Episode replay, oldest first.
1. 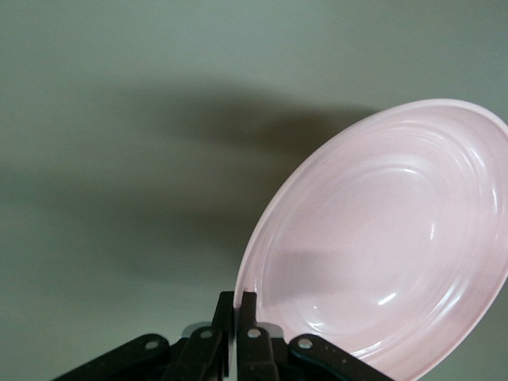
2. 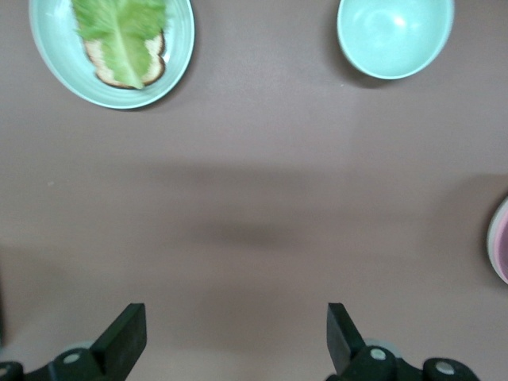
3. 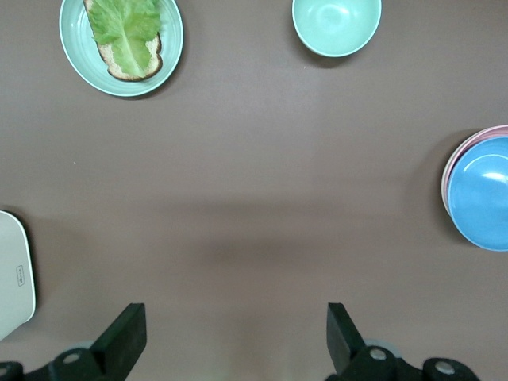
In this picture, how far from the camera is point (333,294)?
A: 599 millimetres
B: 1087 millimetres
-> A
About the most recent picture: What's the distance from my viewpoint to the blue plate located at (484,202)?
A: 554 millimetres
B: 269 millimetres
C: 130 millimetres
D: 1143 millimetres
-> A
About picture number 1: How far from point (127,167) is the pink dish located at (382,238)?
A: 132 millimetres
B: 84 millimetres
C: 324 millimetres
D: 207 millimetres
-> D
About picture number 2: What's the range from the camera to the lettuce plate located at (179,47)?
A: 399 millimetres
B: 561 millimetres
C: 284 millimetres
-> A
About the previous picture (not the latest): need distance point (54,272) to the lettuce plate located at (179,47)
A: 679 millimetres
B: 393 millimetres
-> B
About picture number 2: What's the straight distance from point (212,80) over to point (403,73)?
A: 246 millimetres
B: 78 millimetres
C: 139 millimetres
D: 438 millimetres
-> A
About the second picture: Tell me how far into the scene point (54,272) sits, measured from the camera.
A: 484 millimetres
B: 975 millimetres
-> A
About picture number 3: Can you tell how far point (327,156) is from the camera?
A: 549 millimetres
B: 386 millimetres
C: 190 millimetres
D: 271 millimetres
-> A
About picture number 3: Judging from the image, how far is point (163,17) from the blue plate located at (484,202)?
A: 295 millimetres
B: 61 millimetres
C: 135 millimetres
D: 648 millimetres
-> D
